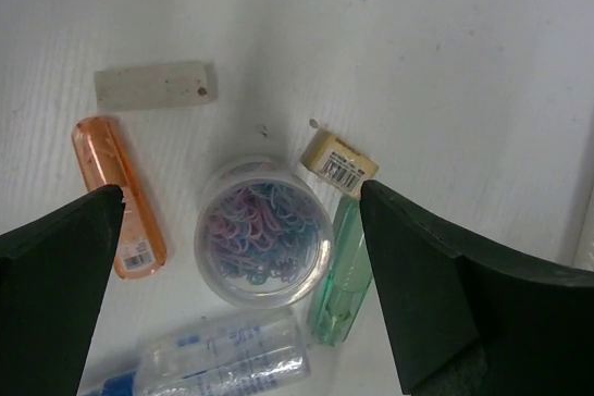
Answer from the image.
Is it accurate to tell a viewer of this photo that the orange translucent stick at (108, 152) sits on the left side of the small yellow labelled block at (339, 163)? yes
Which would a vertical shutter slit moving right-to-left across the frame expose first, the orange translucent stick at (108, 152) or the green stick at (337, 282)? the green stick
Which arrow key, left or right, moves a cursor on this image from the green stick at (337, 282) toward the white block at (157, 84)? left
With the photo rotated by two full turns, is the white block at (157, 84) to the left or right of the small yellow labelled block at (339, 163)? left
